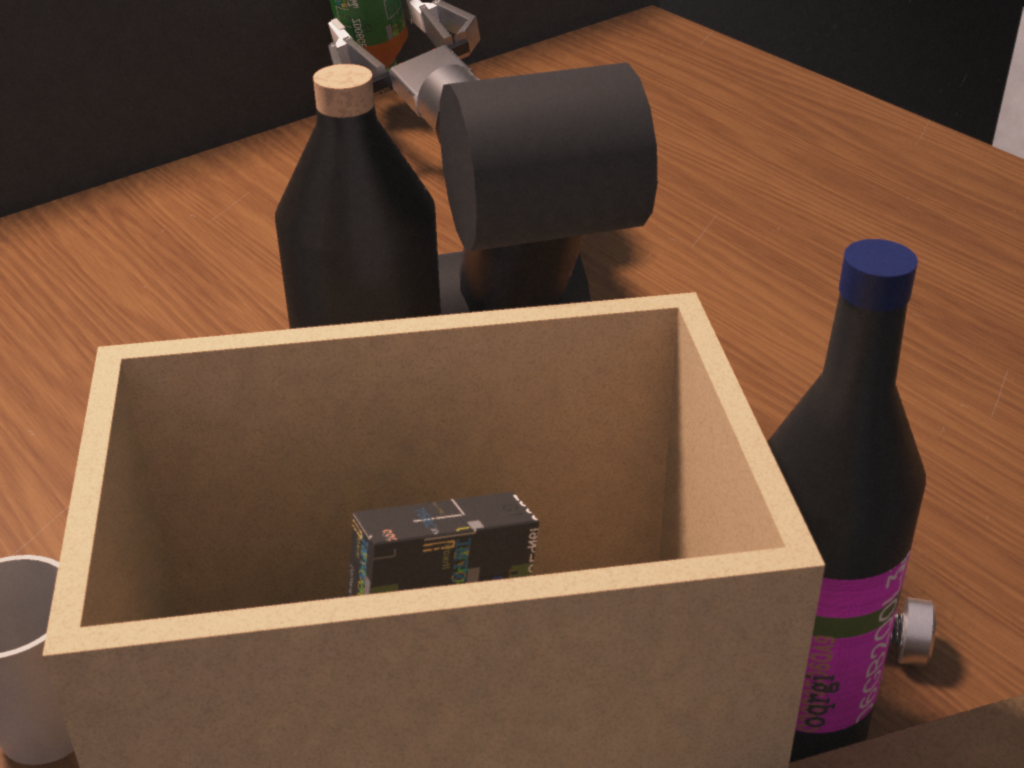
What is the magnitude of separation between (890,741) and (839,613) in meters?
0.10

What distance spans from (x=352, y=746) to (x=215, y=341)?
215 mm

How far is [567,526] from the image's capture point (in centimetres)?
74.9

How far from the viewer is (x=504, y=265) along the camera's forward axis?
74.6 centimetres

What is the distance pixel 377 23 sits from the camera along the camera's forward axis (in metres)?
1.24

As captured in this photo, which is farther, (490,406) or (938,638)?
(938,638)

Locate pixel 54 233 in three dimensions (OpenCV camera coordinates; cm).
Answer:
(-40.5, -13.3, 117.1)

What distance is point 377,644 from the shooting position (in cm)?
51.2

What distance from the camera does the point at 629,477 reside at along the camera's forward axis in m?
0.73

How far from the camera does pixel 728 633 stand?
538mm

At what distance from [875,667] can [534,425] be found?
0.21 metres

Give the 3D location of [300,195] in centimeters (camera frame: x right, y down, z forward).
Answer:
(-11.2, -9.9, 69.8)

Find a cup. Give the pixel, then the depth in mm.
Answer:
(24, 667), 661 mm

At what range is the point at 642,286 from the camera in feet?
3.58

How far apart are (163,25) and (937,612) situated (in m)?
0.84

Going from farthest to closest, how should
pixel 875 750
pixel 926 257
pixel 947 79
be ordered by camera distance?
pixel 947 79, pixel 926 257, pixel 875 750

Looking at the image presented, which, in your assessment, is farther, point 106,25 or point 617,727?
point 106,25

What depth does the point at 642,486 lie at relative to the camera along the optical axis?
739mm
